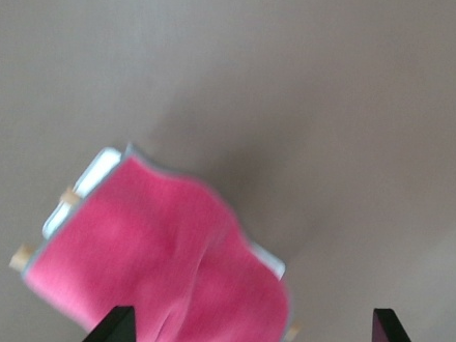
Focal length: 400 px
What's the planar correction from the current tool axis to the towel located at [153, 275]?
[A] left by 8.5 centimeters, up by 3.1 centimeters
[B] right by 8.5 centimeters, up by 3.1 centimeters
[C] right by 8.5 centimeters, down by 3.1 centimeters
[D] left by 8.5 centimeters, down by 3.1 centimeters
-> [D]
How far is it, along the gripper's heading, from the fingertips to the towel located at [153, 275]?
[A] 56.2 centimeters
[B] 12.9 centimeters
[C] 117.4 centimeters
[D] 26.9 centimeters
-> [B]
